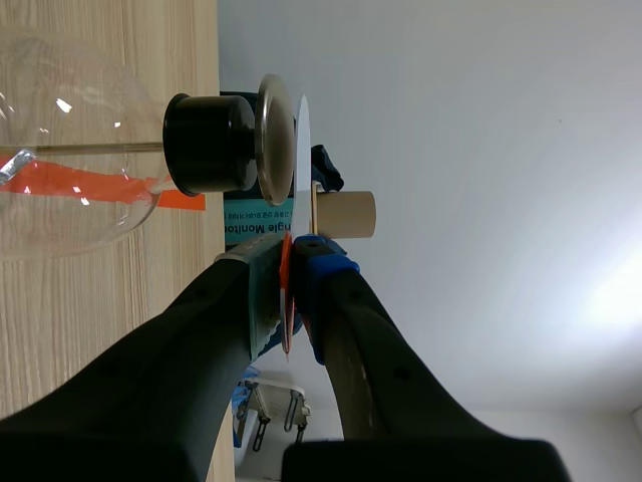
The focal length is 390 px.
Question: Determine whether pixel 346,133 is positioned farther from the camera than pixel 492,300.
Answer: nope

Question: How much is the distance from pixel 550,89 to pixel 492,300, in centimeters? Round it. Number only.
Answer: 88

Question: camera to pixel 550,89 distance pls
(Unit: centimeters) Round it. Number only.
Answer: 95

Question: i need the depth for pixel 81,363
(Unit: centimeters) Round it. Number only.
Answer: 25

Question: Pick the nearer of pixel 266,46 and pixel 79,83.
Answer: pixel 79,83

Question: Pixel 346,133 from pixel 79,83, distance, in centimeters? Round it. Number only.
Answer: 87

